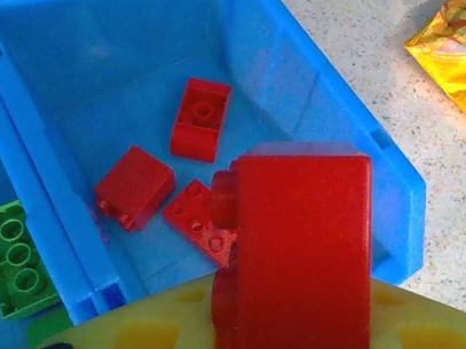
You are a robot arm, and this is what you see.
[request] With x growing to the right, is centre_x minus the green lego @ (25,291)'s x greater than zero?
[reply] yes
[request] If the image were wrongly displayed as its mirror image, which way would one look from the green lego @ (25,291) to find the red lego @ (132,191), right or left?
[reply] left
